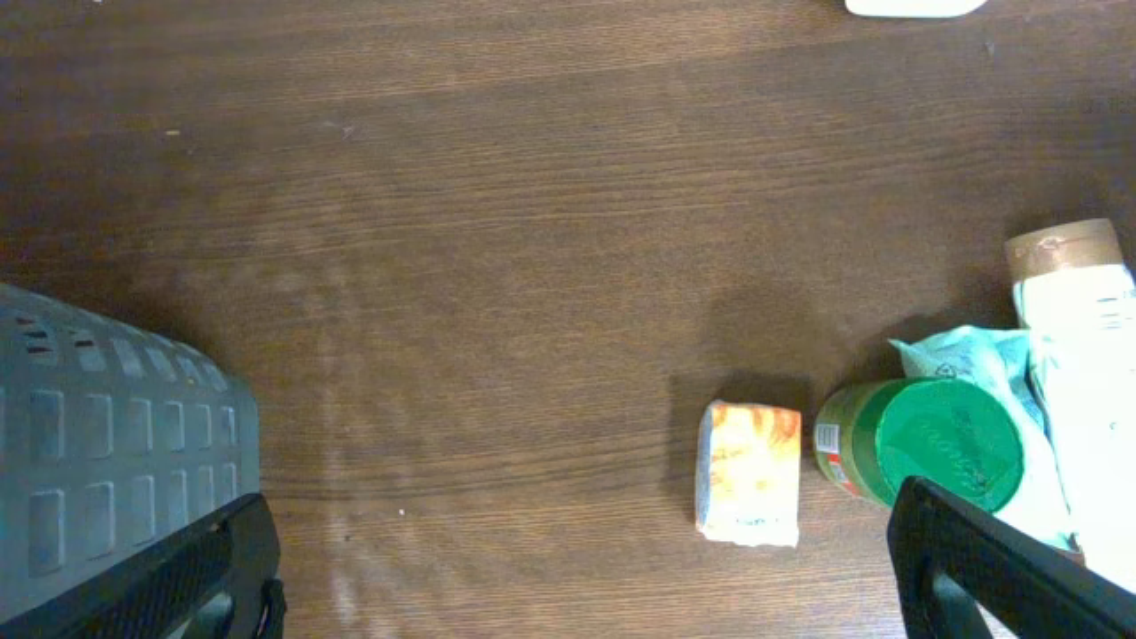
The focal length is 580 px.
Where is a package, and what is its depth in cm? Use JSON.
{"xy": [748, 478], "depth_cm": 31.6}
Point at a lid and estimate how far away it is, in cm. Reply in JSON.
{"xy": [948, 442], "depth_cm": 26.2}
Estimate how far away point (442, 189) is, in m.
0.388
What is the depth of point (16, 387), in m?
0.195
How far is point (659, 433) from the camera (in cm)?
35.3
